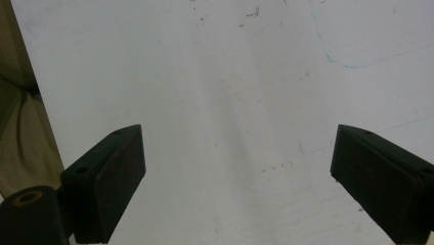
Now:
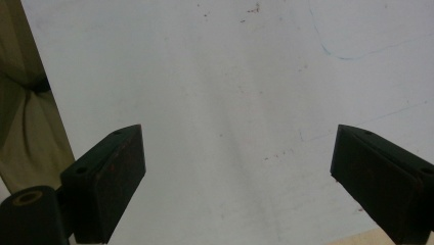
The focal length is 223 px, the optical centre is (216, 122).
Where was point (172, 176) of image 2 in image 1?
[164, 186]
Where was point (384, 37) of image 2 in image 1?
[392, 44]
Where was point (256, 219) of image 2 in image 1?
[251, 234]
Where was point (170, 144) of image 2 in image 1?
[163, 153]
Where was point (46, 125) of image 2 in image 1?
[41, 128]
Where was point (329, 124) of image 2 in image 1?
[331, 135]
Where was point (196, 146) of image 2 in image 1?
[189, 156]
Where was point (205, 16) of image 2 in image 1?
[201, 20]
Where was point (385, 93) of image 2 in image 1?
[392, 104]
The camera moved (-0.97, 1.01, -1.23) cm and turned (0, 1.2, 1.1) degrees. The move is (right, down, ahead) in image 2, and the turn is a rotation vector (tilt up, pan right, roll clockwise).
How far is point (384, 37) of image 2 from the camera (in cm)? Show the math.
Match in image 1: (392, 44)
Lens distortion: small
Corrected for the turn = (392, 44) rotated by (0, -1.2, -1.1) degrees = (383, 42)
Disparity in y = 42 - 37 = 5 px, too small to triangulate
Depth by eye: about 24.8 cm
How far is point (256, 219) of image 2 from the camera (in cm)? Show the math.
Match in image 1: (251, 234)
Lens distortion: small
Corrected for the turn = (251, 234) rotated by (0, -1.2, -1.1) degrees = (248, 233)
Disparity in y = 233 - 219 = 14 px
Pixels from centre = 233 - 122 = 111 px
Depth = (focal length * move down - pixels from centre * move ahead) / disparity = (223 * 1.01 - 111 * (-1.23)) / 14 = (225.23 - (-136.53)) / 14 = 361.76 / 14 = 25.8 cm
